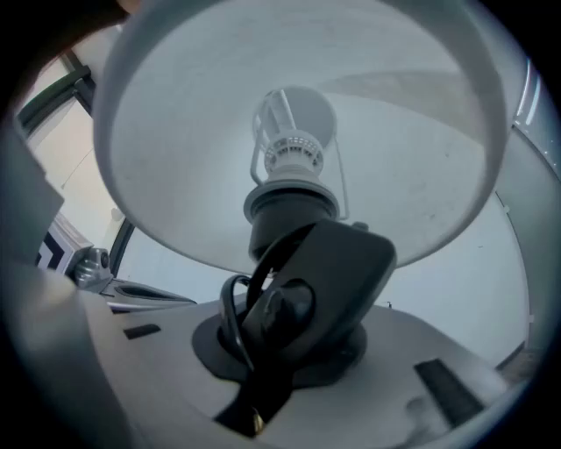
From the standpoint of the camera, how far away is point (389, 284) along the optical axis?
837 mm

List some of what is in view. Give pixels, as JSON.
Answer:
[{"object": "lamp", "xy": [298, 263]}, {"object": "bulb", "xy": [294, 131]}, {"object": "black cord", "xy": [232, 321]}]
